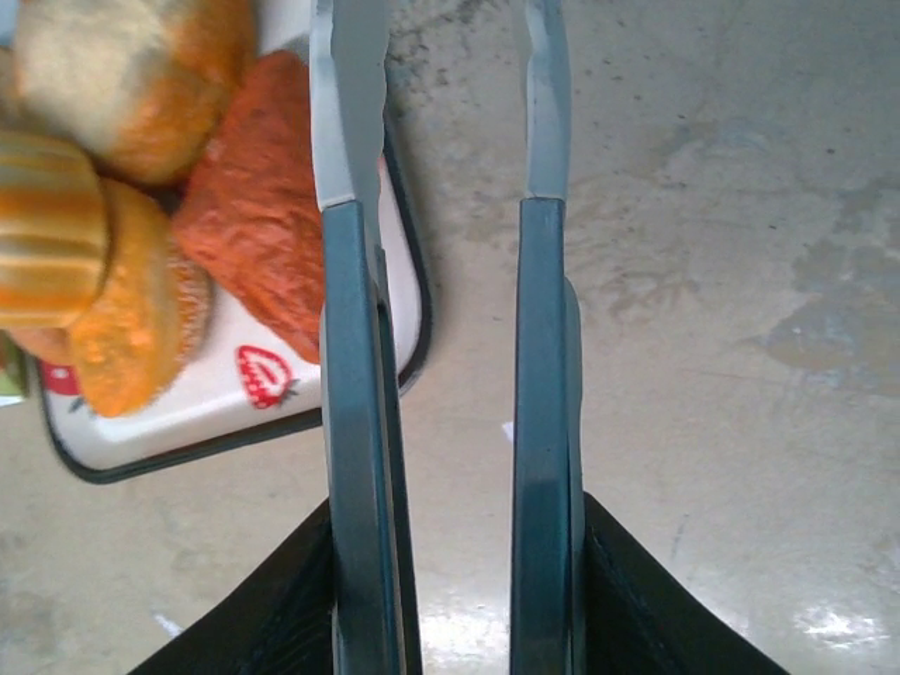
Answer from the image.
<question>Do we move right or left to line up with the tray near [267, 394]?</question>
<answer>Left.</answer>
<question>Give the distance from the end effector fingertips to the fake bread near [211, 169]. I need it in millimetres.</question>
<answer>~215 mm.</answer>
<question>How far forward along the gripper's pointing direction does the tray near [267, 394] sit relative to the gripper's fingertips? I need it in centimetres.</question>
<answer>~16.7 cm.</answer>
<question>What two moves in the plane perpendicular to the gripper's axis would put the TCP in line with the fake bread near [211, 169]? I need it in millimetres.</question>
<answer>Left: 111 mm, then up: 25 mm.</answer>
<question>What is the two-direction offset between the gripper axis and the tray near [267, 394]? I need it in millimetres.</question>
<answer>Left: 98 mm, then down: 86 mm.</answer>
